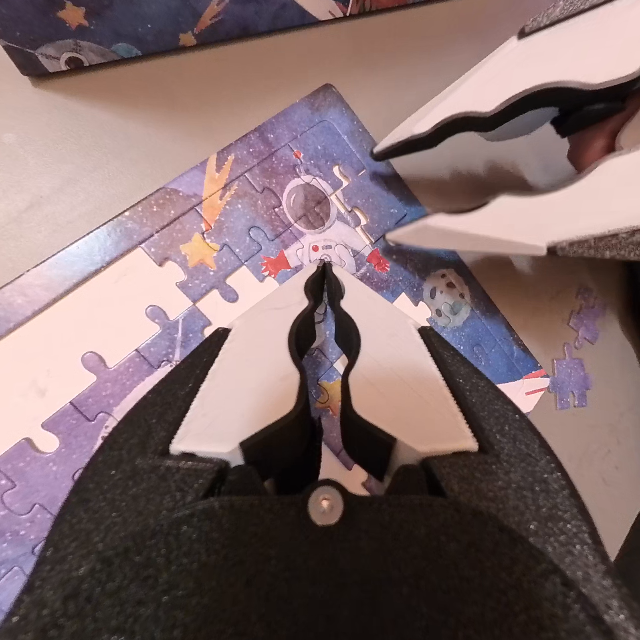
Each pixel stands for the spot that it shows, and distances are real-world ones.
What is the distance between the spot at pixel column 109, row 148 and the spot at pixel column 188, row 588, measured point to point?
14.9 cm
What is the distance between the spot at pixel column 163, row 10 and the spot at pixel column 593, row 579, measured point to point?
20.1 cm
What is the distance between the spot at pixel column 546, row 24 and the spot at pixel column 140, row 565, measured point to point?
17.6 cm
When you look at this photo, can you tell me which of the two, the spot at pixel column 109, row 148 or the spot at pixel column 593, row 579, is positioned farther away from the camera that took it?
The spot at pixel column 109, row 148
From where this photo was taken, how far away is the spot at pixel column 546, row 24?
10.0 cm
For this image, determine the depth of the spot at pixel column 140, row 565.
4.9 cm
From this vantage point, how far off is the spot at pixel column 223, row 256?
14.1 cm
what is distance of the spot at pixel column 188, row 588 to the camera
4.6 cm
